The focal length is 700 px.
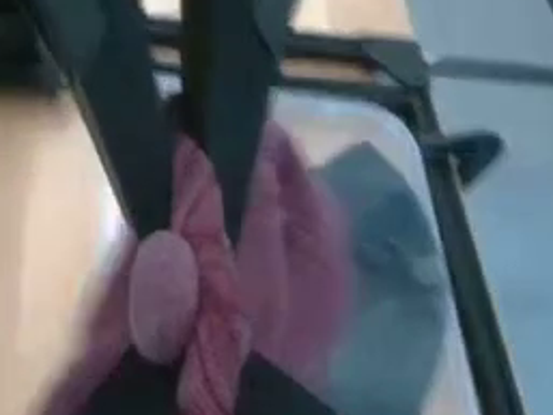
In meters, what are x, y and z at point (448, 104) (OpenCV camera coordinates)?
(0.444, -0.274, 2.044)

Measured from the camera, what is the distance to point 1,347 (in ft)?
1.47

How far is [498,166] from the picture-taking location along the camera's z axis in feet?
6.44

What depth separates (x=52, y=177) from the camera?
53.2 cm

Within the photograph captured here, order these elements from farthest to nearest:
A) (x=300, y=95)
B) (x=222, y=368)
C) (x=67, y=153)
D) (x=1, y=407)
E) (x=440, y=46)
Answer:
1. (x=440, y=46)
2. (x=300, y=95)
3. (x=67, y=153)
4. (x=1, y=407)
5. (x=222, y=368)

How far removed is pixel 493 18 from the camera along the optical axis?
2.30 m

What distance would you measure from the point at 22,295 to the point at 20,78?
0.626 feet

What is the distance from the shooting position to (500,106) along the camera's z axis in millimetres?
2095

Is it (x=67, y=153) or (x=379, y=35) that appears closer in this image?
(x=67, y=153)

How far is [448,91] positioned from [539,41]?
1.338 ft

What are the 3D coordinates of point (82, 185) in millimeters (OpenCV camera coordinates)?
(-152, -17, 536)

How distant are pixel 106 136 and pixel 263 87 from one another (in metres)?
0.03

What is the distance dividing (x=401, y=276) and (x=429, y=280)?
0.054ft

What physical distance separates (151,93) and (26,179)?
44.6cm

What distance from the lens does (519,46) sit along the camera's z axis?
7.412 ft

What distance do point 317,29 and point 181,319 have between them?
25.62 inches

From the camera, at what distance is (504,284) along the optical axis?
1757mm

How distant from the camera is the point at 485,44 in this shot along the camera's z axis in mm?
2224

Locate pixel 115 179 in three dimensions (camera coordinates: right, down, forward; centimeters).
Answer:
(-2.7, -0.5, 11.4)

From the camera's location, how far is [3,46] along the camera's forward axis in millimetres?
539

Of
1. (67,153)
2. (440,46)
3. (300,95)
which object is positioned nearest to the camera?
(67,153)

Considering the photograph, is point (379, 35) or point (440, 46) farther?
point (440, 46)

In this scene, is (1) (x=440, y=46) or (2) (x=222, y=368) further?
(1) (x=440, y=46)
